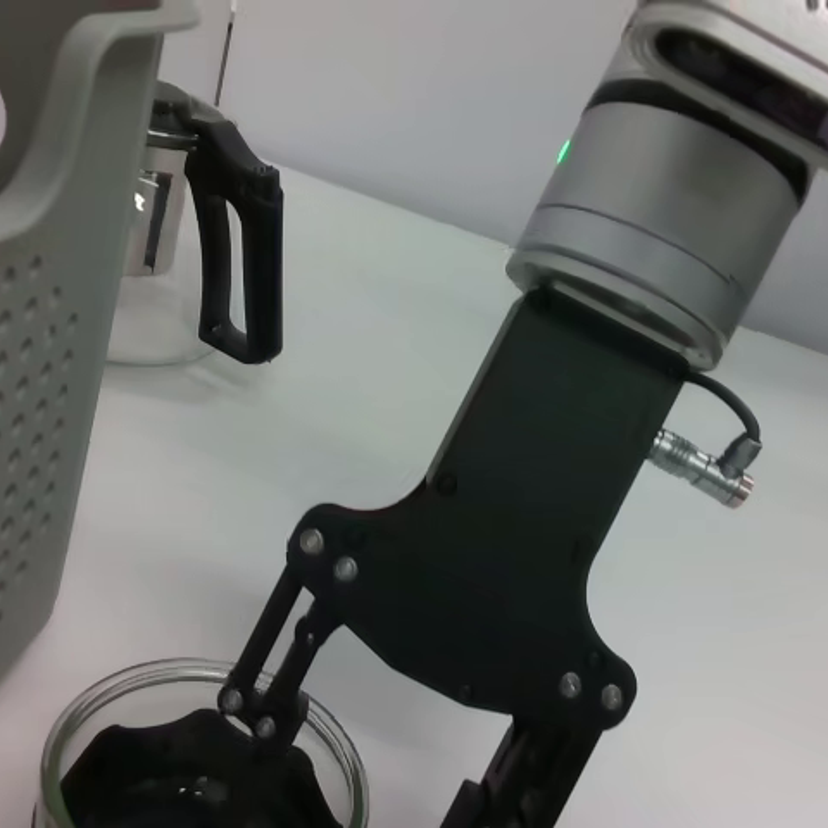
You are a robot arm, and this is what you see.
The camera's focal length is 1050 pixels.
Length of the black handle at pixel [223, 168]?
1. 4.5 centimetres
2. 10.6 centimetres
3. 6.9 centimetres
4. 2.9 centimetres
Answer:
2
